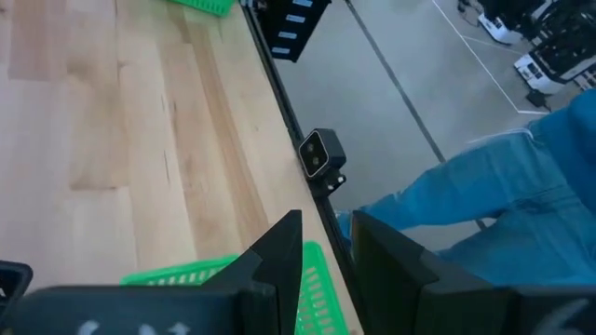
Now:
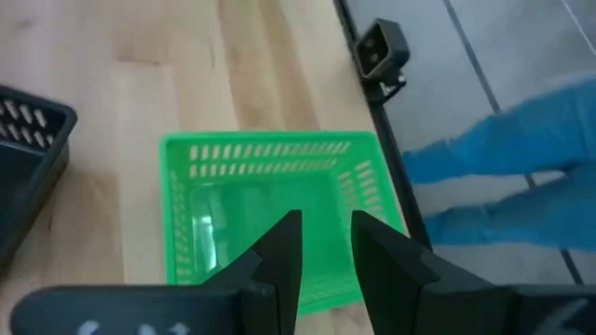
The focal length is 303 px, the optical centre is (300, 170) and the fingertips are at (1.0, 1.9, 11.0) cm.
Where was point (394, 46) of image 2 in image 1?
[332, 153]
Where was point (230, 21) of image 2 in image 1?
[184, 134]
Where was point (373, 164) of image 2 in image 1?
[320, 273]
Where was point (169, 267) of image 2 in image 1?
out of view
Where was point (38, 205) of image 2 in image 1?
out of view
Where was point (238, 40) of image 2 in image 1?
[192, 150]
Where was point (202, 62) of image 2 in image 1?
[158, 177]
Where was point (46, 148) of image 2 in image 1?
[3, 300]
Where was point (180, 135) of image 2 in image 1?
[139, 275]
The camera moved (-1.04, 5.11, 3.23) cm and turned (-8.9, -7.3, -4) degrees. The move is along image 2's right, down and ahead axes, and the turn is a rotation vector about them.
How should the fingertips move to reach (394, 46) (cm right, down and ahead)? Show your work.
Same point in image 1: (332, 153)
Lens distortion: small
Corrected for the turn = (332, 153) rotated by (8.9, 7.3, 4) degrees = (376, 108)
Parallax in y = 108 - 46 = 62 px
Pixels from centre = 108 - 170 = -62 px
Depth = (focal length × move down - pixels from centre × move ahead) / parallax = (303 × 5.11 - (-62) × 3.23) / 62 = (1548.33 - (-200.26)) / 62 = 1748.59 / 62 = 28.2 cm
Right of the camera ≈ 8.8 cm
Down from the camera ≈ -11.7 cm
From the fingertips = (right, down, depth) - fingertips = (8.8, -11.7, 28.2) - (1.0, 1.9, 11.0) = (7.8, -13.6, 17.2) cm
Between the fingers? no
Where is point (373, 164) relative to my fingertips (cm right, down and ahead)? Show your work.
Same point in image 1: (320, 273)
Lens distortion: small
Corrected for the turn = (320, 273) rotated by (8.9, 7.3, 4) degrees = (352, 226)
Parallax in y = 226 - 164 = 62 px
Pixels from centre = 226 - 170 = 56 px
Depth = (focal length × move down - pixels from centre × move ahead) / parallax = (303 × 5.11 - 56 × 3.23) / 62 = (1548.33 - 180.88) / 62 = 1367.45 / 62 = 22.1 cm
Right of the camera = (x - centre x) × depth / focal length = (373 - 300) × 22.1 / 303 = 5.3 cm
Down from the camera = (y - centre y) × depth / focal length = (164 - 170) × 22.1 / 303 = -0.4 cm
From the fingertips = (right, down, depth) - fingertips = (5.3, -0.4, 22.1) - (1.0, 1.9, 11.0) = (4.3, -2.3, 11.1) cm
Between the fingers? no
